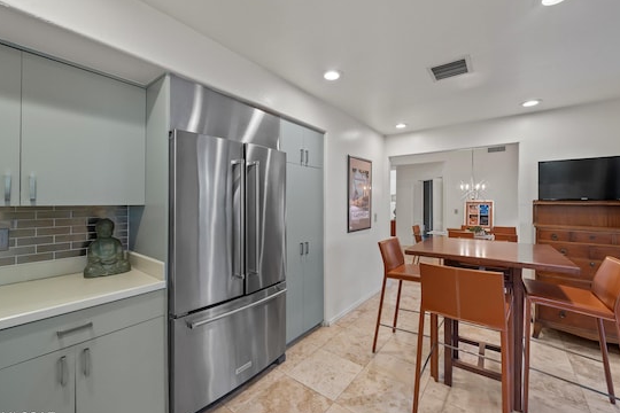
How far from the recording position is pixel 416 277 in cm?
233

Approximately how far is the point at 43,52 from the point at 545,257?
3247 mm

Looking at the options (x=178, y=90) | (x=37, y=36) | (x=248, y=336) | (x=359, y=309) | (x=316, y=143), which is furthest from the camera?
(x=359, y=309)

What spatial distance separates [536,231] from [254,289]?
2974 mm

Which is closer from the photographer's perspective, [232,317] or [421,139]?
[232,317]

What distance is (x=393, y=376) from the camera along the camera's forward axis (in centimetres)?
219

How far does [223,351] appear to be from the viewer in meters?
1.94

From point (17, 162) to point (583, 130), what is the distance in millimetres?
4837

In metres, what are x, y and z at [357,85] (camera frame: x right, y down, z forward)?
(0.47, -1.18, 2.51)

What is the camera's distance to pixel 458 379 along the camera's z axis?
2.14 metres

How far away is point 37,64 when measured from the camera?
149 centimetres

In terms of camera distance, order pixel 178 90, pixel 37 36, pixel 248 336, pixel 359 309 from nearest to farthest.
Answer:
pixel 37 36
pixel 178 90
pixel 248 336
pixel 359 309

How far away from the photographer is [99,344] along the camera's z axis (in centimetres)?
147

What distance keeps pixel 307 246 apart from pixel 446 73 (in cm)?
206

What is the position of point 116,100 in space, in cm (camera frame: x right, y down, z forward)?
(-124, -69, 176)

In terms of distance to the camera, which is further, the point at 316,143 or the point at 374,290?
the point at 374,290

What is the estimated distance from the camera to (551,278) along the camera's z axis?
2.72 m

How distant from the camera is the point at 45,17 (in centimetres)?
124

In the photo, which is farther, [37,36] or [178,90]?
[178,90]

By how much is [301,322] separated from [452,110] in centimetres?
299

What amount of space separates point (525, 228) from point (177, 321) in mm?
3770

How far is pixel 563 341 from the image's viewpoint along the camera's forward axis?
2.65 metres

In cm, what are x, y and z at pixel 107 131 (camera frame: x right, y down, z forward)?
(-128, -48, 174)
